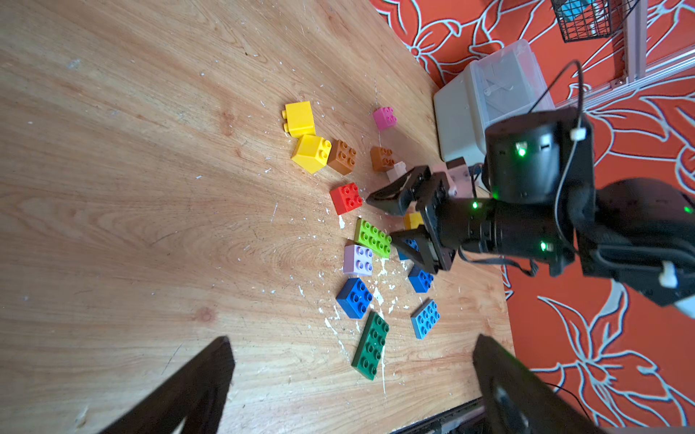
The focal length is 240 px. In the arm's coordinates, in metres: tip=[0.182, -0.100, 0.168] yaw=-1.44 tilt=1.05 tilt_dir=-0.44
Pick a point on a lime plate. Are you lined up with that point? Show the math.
Lime plate: pixel (372, 237)
Spot straight below the gripper: (220, 325)
Error right in the picture ≈ 0.178 m
Error up in the picture ≈ 0.098 m
Picture right, in the arm's axes = (cos(yaw), sin(yaw)) = (cos(-1.44), sin(-1.44)) = (0.130, -0.991)
Picture up, in the arm's axes = (-sin(yaw), cos(yaw)) = (0.991, 0.130)
Move = error right × picture right + error up × picture up = 0.178 × (0.130, -0.991) + 0.098 × (0.991, 0.130) = (0.120, -0.164) m
Goal = tip + move = (0.182, -0.100) + (0.120, -0.164) = (0.302, -0.264) m
Distance to move = √(0.120² + (-0.164)²) = 0.203 m
Lined up (within 0.02 m)? 0.203 ≥ 0.02, so no
